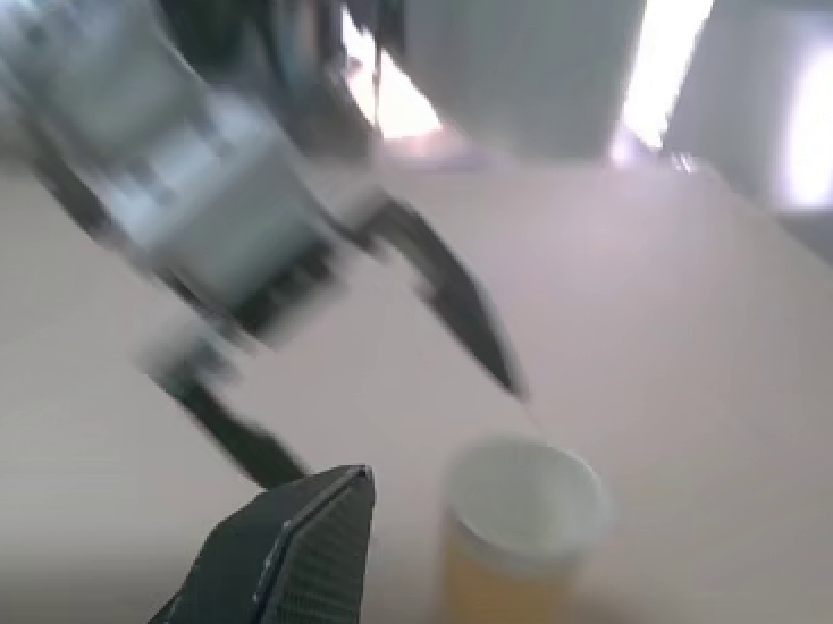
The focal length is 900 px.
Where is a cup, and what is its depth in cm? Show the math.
Position in the image: (529, 507)
Edges: (443, 542), (591, 548)
Span in pixels = sqrt((591 - 443)^2 + (548 - 542)^2) = 148 px
True span ≈ 6.5 cm
Depth = focal length * true span / span in pixels = 900 * 6.5 / 148 = 39.5 cm
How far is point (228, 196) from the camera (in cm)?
24.2
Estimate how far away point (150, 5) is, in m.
0.24
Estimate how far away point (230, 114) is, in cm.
24.9
